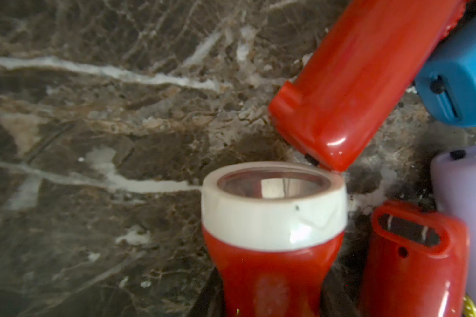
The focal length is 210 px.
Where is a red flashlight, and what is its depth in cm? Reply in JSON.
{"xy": [330, 110], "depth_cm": 7.1}
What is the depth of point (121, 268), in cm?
9.0
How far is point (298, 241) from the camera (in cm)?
5.4
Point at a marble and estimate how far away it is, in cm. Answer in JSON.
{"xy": [130, 64], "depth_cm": 8.6}
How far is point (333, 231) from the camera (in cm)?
5.8
